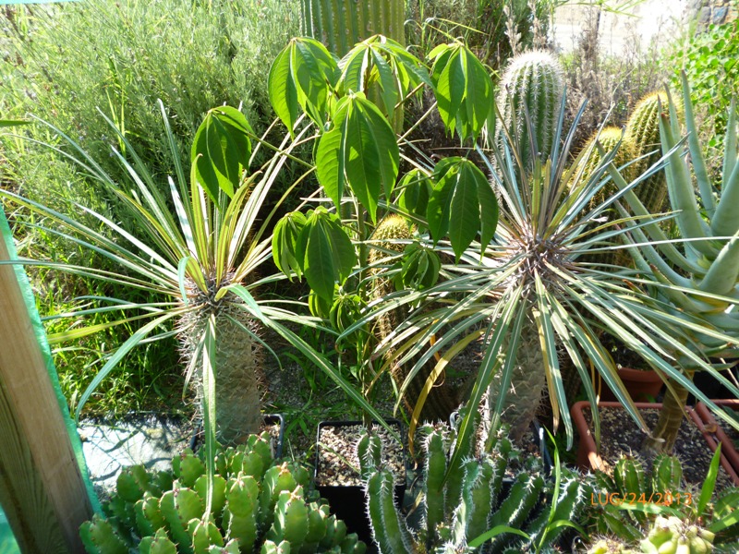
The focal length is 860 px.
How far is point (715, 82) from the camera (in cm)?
210.3
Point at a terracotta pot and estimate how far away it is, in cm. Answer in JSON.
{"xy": [636, 385], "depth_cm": 172.6}
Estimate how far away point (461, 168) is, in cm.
112.2
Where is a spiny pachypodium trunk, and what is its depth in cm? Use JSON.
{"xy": [228, 368], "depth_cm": 138.9}
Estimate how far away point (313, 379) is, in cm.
182.9
